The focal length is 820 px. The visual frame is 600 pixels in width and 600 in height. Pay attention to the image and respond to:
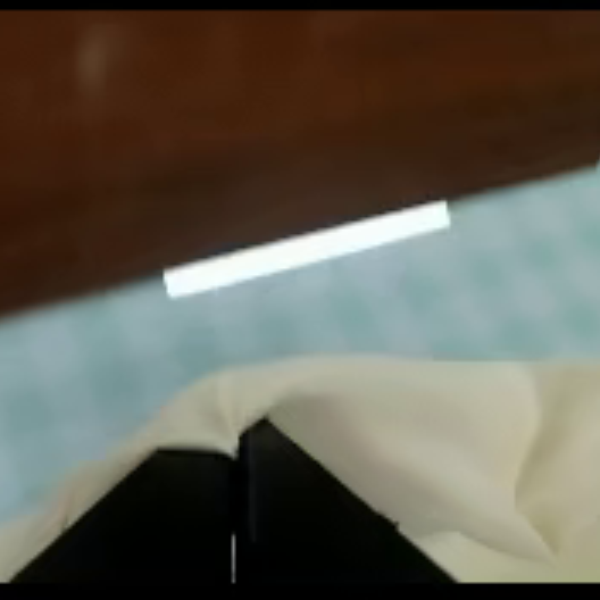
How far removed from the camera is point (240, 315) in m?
0.72

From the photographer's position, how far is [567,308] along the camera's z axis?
83.5 centimetres

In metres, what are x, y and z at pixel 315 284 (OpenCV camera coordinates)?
(0.014, -0.014, 0.760)

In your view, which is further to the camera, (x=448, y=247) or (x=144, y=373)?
(x=448, y=247)

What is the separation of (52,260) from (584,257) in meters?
0.54

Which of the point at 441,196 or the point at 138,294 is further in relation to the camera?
the point at 441,196

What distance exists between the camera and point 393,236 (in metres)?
0.81

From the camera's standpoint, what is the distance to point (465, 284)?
2.663 ft

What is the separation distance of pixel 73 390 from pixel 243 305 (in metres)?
0.17

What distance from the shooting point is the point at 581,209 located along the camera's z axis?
2.972ft

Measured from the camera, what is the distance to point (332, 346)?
736 millimetres

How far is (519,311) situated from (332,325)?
19.8 centimetres

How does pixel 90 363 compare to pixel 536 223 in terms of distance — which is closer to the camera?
pixel 90 363

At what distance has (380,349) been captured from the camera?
0.75m

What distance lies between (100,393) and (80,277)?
0.11m

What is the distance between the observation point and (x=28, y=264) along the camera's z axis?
700 mm

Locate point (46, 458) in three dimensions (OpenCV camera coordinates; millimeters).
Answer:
(-196, 123, 619)

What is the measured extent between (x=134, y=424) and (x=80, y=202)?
227 millimetres

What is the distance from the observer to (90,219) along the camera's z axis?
74.3 centimetres

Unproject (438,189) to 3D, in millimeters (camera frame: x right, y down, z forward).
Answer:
(147, -118, 889)

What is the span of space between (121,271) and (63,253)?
0.175ft
